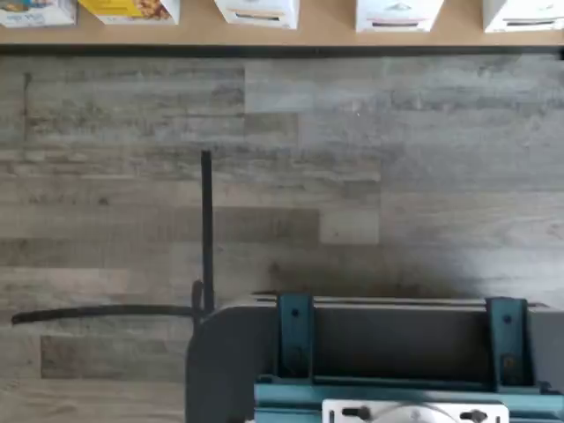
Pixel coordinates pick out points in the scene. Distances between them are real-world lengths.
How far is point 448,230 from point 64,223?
703mm

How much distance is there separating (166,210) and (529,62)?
2.265ft

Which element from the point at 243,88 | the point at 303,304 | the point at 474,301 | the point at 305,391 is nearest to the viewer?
the point at 305,391

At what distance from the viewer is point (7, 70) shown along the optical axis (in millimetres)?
1016

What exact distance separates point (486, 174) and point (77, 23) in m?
0.750

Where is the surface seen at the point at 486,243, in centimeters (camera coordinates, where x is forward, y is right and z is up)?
(92.5, 34.2, -3.9)

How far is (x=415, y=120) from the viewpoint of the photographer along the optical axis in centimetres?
93.8

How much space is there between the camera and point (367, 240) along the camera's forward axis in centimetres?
94.5

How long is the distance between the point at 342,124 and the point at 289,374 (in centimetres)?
50.3

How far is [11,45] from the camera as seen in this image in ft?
3.109

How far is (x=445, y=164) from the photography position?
0.933 m

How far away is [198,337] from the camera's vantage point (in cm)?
64.5

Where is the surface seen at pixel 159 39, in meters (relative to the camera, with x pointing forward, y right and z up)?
(0.909, -0.220, 0.309)

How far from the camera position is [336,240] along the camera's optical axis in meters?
0.951

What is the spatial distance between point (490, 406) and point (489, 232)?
44.7 cm

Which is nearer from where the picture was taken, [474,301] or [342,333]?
[342,333]

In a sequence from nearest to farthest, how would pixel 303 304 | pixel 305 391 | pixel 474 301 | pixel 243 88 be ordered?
pixel 305 391, pixel 303 304, pixel 474 301, pixel 243 88

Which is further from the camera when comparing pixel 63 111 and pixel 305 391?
pixel 63 111

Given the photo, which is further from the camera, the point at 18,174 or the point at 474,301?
the point at 18,174

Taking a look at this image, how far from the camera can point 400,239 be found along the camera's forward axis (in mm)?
939

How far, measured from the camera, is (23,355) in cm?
100.8

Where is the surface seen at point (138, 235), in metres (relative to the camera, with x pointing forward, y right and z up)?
(0.989, -0.280, -0.027)

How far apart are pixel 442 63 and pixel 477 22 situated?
9.2 cm
